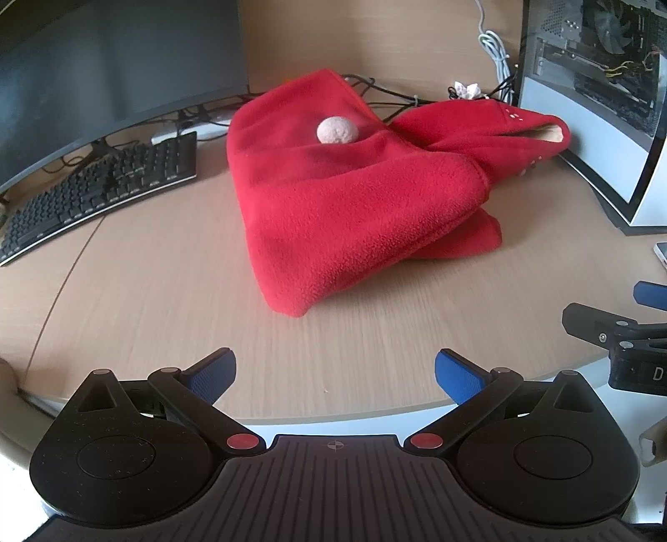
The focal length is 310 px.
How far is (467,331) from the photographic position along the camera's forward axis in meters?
0.212

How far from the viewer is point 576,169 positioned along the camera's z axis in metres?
0.342

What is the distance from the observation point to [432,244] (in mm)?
239

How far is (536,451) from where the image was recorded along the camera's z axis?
0.048m

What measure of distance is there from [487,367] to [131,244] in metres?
0.372

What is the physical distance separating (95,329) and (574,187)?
2.010 feet

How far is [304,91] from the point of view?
1.253 feet

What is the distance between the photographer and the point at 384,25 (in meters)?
0.421

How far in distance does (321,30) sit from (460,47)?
265 mm

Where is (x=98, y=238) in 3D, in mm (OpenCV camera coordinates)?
(-306, -49, 324)

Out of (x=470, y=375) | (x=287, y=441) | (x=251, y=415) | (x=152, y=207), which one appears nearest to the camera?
(x=287, y=441)

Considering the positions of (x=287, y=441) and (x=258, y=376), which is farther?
(x=258, y=376)

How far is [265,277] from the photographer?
0.710 feet

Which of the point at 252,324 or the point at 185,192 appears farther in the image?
the point at 185,192

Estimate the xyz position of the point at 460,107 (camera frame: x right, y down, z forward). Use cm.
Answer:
(16.9, -22.1, 34.5)

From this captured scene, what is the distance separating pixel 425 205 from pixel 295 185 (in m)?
0.102

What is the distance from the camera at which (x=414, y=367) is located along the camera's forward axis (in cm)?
19.8

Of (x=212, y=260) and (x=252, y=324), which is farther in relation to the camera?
(x=212, y=260)

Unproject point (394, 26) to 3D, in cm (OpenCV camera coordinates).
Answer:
(11.1, -44.7, 42.3)

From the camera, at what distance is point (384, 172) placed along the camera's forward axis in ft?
0.706

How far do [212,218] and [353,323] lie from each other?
0.660 ft

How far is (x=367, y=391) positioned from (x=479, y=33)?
25.27 inches

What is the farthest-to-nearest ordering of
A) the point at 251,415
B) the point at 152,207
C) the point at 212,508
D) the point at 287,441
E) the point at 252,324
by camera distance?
the point at 152,207, the point at 252,324, the point at 251,415, the point at 287,441, the point at 212,508
